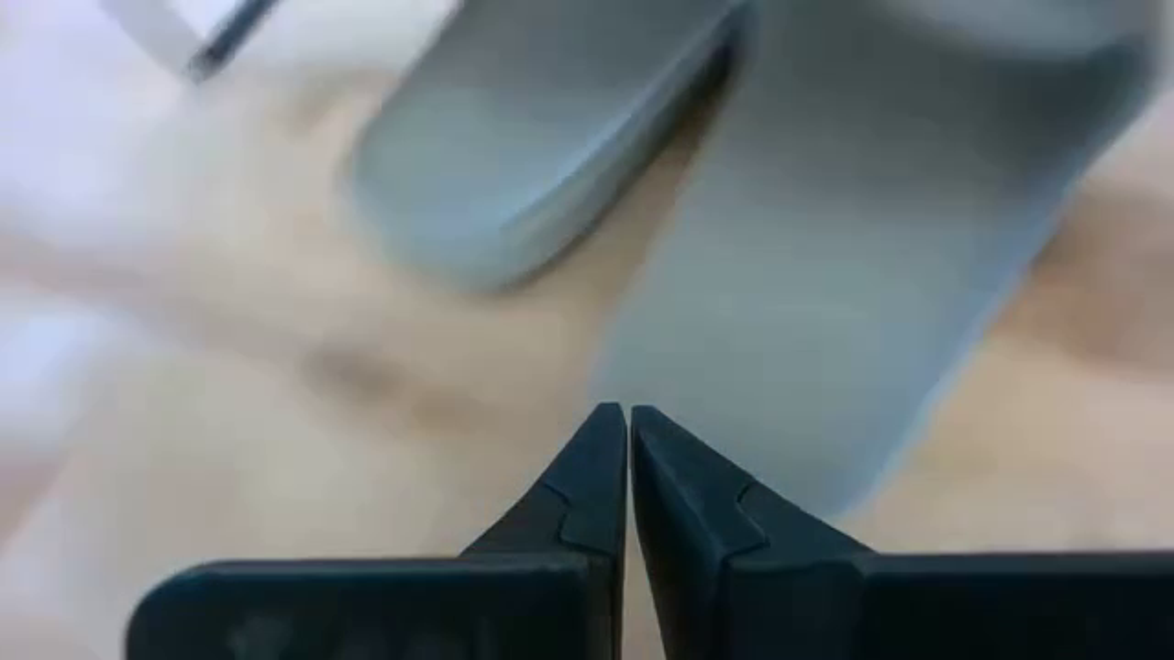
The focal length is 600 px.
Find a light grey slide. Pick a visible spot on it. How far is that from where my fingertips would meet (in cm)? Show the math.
Where the fingertips would meet: pixel (642, 427), depth ~ 10.9 cm
Light grey slide: pixel (919, 120), depth ~ 15.8 cm
Ahead = object depth - fingertip depth = 15.8 - 10.9 = 4.9 cm
Right of the fingertips ~ 7.9 cm
Down from the fingertips ~ -7.3 cm
Straight-line distance = sqrt(ahead**2 + right**2 + down**2) = sqrt(4.9**2 + 7.9**2 + (-7.3)**2) = 11.8 cm
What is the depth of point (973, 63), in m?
0.161
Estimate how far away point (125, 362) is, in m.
0.200
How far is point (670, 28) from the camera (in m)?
0.193
